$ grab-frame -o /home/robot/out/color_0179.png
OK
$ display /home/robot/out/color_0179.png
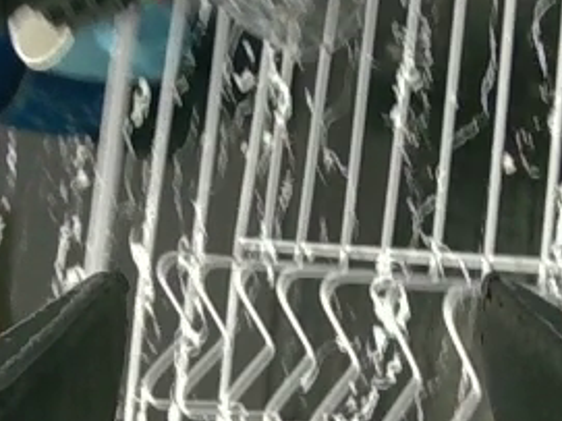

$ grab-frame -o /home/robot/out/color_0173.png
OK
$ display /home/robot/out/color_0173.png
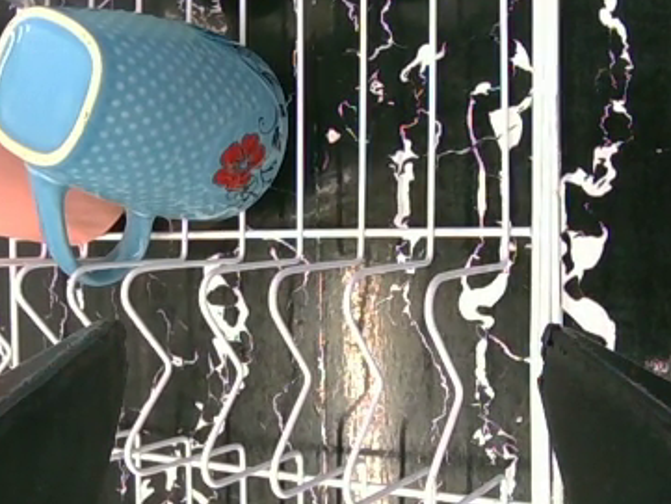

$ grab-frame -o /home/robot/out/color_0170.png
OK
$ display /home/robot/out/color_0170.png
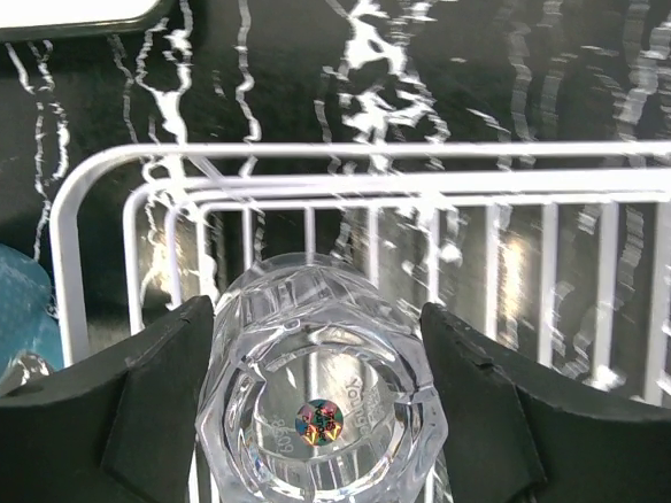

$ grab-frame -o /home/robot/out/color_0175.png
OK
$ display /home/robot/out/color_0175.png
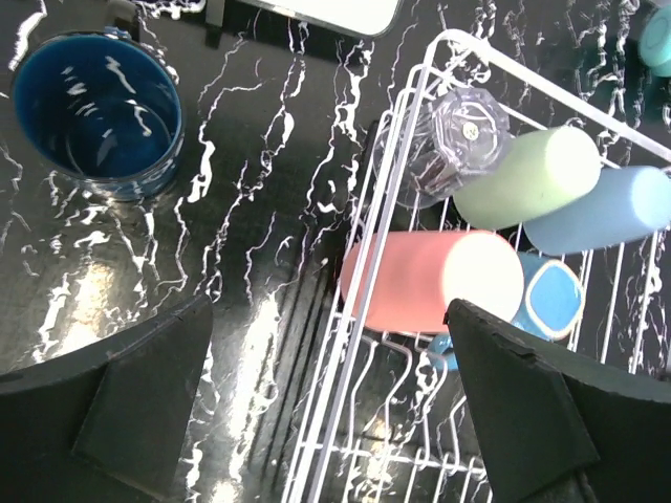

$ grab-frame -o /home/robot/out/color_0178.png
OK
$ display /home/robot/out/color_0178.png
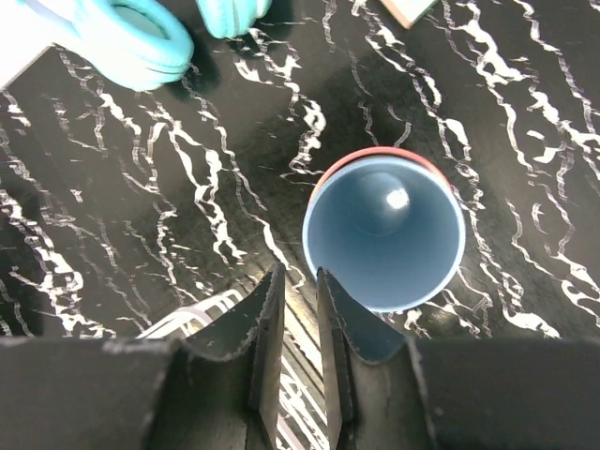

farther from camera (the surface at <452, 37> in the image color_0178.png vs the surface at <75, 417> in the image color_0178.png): The surface at <452, 37> in the image color_0178.png.
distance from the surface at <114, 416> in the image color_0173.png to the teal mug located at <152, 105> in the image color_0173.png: 13.5 centimetres.
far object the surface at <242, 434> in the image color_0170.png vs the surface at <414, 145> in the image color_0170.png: The surface at <414, 145> in the image color_0170.png.
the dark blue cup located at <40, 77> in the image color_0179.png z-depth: 57.2 centimetres.
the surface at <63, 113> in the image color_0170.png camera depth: 20.8 centimetres.
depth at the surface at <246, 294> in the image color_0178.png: 37.0 centimetres.
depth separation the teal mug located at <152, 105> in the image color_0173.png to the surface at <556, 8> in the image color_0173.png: 5.4 centimetres.
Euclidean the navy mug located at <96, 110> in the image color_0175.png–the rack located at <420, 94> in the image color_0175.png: 23.0 centimetres.
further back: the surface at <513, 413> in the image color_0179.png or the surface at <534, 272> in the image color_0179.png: The surface at <534, 272> in the image color_0179.png.
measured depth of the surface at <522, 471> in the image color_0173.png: 31.3 centimetres.
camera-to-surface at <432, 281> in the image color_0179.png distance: 43.1 centimetres.
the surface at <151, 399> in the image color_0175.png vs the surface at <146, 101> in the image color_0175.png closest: The surface at <151, 399> in the image color_0175.png.
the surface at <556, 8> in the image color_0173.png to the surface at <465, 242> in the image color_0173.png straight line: 10.5 centimetres.
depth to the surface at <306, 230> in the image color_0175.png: 35.9 centimetres.
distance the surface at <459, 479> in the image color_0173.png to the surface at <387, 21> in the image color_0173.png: 20.8 centimetres.
